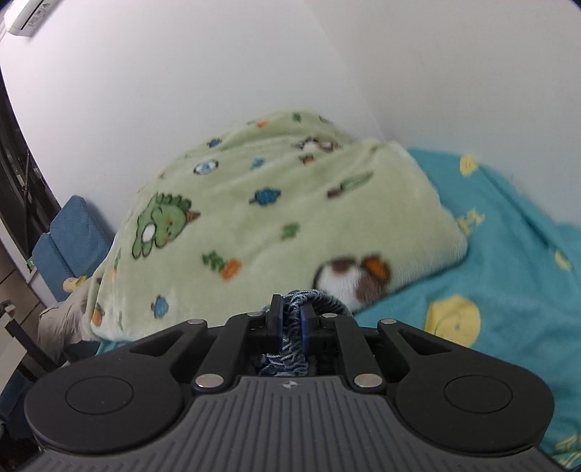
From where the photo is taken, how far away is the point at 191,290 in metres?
0.425

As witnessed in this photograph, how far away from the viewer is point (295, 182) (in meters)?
0.512

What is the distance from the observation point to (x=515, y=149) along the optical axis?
28.0cm

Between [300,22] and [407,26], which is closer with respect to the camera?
[407,26]

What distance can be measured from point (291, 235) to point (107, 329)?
21.06 inches

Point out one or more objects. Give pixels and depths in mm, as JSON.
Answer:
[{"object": "folded pale green fleece blanket", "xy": [276, 218], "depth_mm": 447}, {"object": "blue cushion", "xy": [69, 240], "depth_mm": 1003}]

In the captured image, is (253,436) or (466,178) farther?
(466,178)

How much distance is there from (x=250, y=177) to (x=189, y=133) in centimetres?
55.4

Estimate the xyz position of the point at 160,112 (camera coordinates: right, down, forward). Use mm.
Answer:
(-503, -478, 886)

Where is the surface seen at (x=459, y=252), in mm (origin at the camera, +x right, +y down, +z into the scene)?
(183, 18, 253)

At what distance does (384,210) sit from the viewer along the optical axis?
0.311 meters

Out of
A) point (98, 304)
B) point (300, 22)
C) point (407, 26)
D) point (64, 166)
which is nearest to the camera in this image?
point (407, 26)

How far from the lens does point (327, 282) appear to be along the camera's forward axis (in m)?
0.297

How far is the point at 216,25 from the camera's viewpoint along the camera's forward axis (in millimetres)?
752

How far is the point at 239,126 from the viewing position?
2.809 ft

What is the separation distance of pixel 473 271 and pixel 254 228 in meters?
0.333

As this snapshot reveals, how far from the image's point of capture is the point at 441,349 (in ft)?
0.221

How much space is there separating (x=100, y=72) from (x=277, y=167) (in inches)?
38.88
